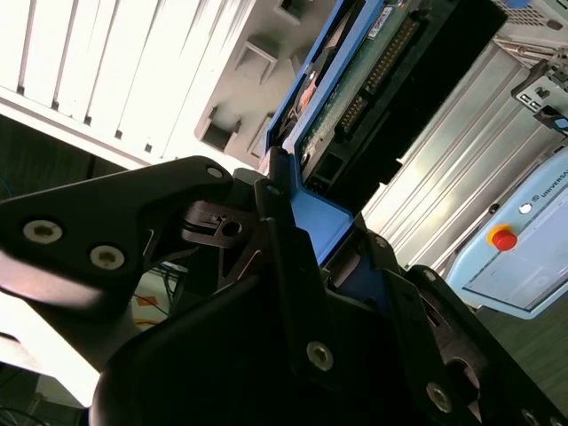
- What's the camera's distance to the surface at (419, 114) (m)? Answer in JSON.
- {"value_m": 0.120}
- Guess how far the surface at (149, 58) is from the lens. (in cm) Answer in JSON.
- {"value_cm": 40.7}
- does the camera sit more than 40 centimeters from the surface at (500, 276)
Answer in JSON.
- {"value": true}
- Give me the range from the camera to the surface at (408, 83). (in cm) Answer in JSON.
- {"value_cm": 11.7}
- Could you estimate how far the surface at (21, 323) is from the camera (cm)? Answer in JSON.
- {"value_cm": 6.8}
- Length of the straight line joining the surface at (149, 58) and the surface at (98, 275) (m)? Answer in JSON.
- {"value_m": 0.410}
